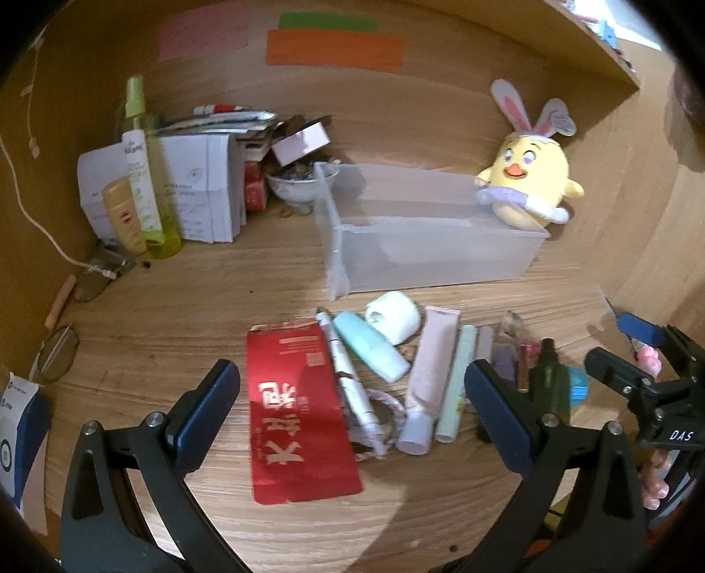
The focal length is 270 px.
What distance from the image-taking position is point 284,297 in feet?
0.808

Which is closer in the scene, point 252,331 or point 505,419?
point 505,419

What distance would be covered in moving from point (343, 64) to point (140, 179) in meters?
0.320

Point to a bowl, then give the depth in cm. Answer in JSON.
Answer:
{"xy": [299, 185], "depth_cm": 32.8}

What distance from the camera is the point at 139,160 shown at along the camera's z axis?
0.618ft

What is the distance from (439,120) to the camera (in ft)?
1.263

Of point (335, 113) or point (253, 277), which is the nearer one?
point (253, 277)

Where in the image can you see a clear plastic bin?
(422,260)

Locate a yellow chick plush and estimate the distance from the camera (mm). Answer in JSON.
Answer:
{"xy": [528, 176], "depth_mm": 336}

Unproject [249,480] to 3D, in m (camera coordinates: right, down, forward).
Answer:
(-0.064, 0.121, 0.126)

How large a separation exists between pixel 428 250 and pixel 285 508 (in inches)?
9.05

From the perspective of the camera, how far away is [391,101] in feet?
1.170

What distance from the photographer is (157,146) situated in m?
0.202

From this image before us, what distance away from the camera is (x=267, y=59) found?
27.8 cm

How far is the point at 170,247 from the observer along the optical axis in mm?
270

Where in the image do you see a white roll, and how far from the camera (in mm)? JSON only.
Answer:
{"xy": [394, 315], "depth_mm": 198}

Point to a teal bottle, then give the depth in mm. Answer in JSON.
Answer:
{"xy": [370, 346], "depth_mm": 199}

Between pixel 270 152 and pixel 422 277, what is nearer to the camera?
pixel 422 277

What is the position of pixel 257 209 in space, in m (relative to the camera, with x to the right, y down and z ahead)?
(-0.127, -0.101, 0.338)

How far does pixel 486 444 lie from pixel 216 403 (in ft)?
0.588

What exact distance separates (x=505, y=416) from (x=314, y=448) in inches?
3.72

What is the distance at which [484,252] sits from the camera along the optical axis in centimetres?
25.3

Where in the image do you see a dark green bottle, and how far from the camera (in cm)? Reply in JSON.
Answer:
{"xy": [549, 378], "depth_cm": 15.6}
